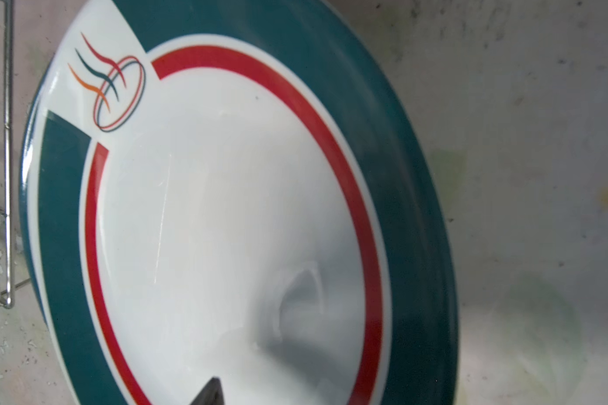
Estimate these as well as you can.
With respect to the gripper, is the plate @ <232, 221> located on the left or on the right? left
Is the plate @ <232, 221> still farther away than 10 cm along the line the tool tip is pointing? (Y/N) N
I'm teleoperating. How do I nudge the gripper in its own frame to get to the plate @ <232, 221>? 3.0 cm left / 3.3 cm up / 5.0 cm forward
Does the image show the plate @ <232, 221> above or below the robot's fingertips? above
